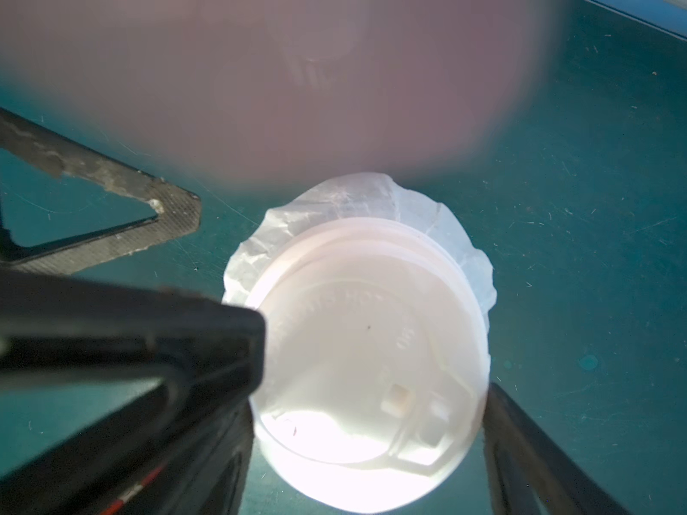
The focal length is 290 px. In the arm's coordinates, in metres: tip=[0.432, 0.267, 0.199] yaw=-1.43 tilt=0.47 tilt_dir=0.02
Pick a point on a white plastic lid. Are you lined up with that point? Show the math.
White plastic lid: at (370, 395)
Where the gripper would land: (361, 411)
Error right in the picture ≈ 0.002 m
Error up in the picture ≈ 0.008 m
Picture right, in the arm's axes = (cos(yaw), sin(yaw)) = (cos(-1.43), sin(-1.43)) = (0.140, -0.990)
Picture up, in the arm's axes = (-sin(yaw), cos(yaw)) = (0.990, 0.140)
Move = error right × picture right + error up × picture up = 0.002 × (0.140, -0.990) + 0.008 × (0.990, 0.140) = (0.008, -0.001) m
Goal = tip + move = (0.432, 0.267) + (0.008, -0.001) = (0.440, 0.266) m
Distance to move = √(0.008² + (-0.001)²) = 0.008 m
Lined up (within 0.02 m)? 0.008 < 0.02, so yes
